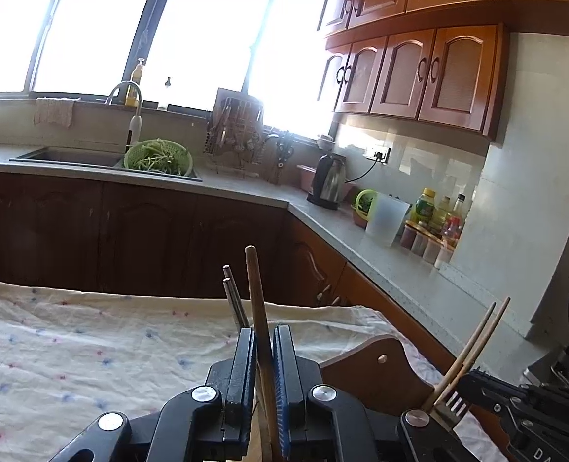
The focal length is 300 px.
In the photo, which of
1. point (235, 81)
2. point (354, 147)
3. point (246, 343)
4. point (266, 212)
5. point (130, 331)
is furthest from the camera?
point (354, 147)

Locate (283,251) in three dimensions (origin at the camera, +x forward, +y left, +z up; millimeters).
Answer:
(1202, 3, -79)

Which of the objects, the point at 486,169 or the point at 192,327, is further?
the point at 486,169

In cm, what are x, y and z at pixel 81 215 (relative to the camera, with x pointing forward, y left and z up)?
(93.6, 73.9, 7.2)

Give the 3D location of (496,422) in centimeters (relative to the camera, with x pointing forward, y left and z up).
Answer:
(34.9, -37.8, -31.2)

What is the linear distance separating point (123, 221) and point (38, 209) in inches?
13.84

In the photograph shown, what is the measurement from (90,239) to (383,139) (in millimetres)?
1500

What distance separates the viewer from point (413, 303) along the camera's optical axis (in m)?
0.601

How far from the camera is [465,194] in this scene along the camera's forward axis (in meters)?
1.066

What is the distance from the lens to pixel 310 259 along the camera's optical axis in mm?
1019

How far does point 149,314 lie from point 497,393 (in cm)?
40.2

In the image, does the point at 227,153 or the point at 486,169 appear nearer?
the point at 486,169

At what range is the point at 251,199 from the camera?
1167 millimetres

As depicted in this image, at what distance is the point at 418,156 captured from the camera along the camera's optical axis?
132.9cm

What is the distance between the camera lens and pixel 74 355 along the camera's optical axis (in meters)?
0.271

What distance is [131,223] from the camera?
102.7 cm

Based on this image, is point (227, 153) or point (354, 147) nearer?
point (227, 153)

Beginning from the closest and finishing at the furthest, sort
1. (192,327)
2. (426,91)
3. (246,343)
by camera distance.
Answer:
1. (246,343)
2. (192,327)
3. (426,91)

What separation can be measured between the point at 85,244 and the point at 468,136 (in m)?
1.424

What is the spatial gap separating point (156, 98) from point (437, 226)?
1.507 meters

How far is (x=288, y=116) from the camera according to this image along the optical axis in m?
1.850

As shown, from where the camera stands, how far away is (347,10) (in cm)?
123.7
